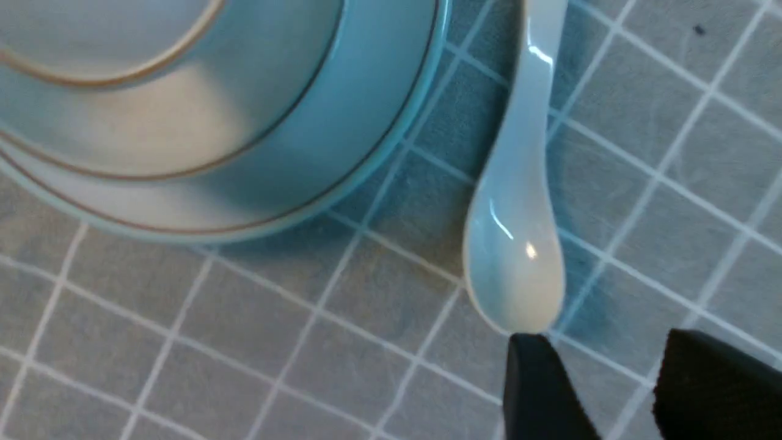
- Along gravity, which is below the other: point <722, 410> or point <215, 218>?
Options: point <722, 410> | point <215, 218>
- point <215, 218>
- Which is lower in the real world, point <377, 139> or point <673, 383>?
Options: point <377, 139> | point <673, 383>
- point <377, 139>
